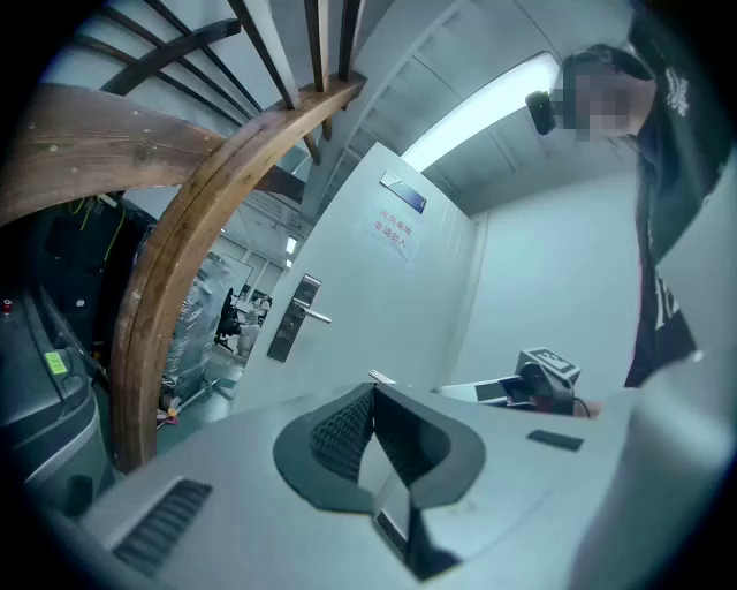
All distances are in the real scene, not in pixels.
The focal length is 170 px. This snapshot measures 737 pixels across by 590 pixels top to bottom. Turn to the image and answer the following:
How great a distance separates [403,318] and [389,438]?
0.749 metres

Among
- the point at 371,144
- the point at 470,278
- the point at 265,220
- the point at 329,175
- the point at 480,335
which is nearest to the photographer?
the point at 480,335

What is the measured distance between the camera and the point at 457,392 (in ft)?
0.503

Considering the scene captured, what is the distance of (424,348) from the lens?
0.859m

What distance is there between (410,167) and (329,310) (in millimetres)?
961

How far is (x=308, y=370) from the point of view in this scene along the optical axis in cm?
63.8

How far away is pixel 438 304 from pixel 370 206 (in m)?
0.618

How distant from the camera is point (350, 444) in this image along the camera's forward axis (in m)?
0.077

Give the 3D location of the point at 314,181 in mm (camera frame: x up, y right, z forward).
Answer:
(1365, -660, 1803)

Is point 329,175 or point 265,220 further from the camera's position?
point 265,220

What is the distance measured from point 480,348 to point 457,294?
0.342 meters

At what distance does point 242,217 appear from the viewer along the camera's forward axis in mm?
3785

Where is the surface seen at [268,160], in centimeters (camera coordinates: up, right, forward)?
(54.2, -40.6, 53.4)

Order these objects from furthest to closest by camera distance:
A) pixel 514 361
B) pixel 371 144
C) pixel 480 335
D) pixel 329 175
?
pixel 329 175 → pixel 371 144 → pixel 480 335 → pixel 514 361

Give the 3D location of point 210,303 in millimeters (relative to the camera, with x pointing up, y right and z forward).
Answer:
(-50, -1024, 880)

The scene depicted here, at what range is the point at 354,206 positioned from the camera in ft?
2.466

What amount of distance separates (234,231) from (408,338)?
18.899 feet

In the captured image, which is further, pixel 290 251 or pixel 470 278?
pixel 290 251

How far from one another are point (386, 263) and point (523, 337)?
730 millimetres

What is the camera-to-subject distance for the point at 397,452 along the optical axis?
0.078 m

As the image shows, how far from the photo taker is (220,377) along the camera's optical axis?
131.2 centimetres

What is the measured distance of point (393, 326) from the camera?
2.608 ft

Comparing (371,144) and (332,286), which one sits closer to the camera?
(332,286)
